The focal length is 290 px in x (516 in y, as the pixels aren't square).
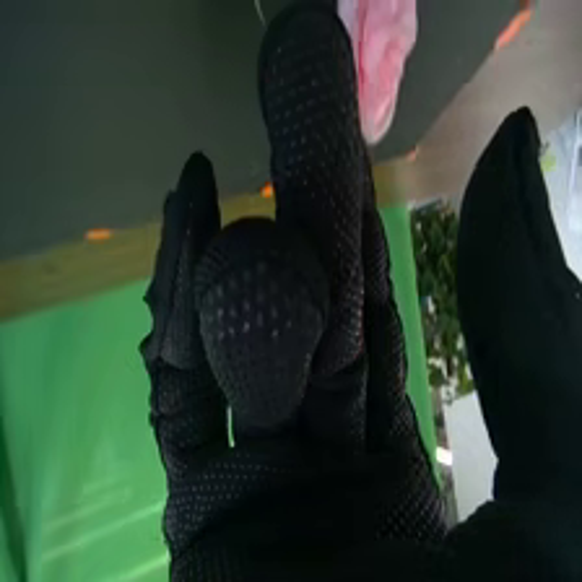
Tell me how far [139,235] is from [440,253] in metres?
2.826

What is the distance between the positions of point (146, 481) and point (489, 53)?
1252 millimetres

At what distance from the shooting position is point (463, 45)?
200 mm

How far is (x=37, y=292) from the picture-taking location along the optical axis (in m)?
0.296

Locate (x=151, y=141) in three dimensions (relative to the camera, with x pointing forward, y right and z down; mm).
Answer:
(183, -89, -52)

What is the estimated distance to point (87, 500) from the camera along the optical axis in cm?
107.9

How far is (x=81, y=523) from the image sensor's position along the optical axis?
1070 millimetres

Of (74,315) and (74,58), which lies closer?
(74,58)

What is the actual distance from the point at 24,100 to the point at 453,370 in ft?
9.794

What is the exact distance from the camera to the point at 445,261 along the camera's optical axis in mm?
2677

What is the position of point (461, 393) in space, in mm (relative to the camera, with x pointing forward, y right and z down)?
(2598, 1487, 524)

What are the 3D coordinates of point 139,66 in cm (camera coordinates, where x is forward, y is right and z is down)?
(14.2, -7.6, -6.1)

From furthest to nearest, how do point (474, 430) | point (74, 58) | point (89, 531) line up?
1. point (474, 430)
2. point (89, 531)
3. point (74, 58)

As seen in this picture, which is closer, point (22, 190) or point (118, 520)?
point (22, 190)

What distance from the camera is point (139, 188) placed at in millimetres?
215

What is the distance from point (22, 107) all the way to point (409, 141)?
0.930ft

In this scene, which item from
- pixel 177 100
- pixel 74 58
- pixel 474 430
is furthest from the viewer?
pixel 474 430

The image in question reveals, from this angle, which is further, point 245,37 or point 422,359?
point 422,359

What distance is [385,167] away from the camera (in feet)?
1.029

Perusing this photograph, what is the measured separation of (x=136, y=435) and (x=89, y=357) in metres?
0.246

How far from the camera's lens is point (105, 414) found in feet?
3.640

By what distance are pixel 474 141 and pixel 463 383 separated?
2.748m

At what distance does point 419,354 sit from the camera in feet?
4.096
